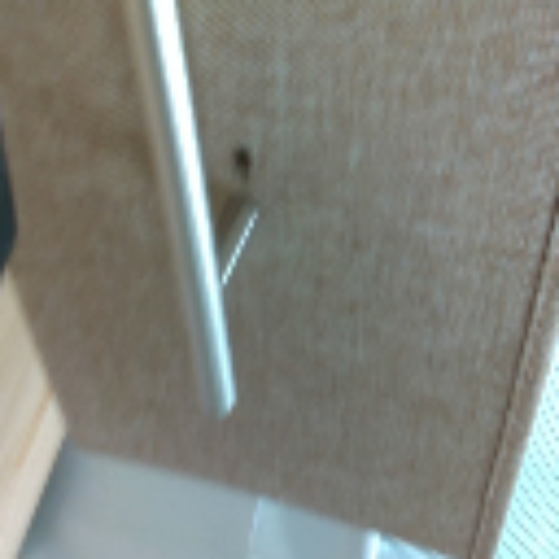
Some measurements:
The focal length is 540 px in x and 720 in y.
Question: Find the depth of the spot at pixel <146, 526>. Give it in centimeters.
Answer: 64 cm

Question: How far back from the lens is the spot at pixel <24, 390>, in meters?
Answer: 0.59 m

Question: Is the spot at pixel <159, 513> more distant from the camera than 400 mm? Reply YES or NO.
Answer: YES

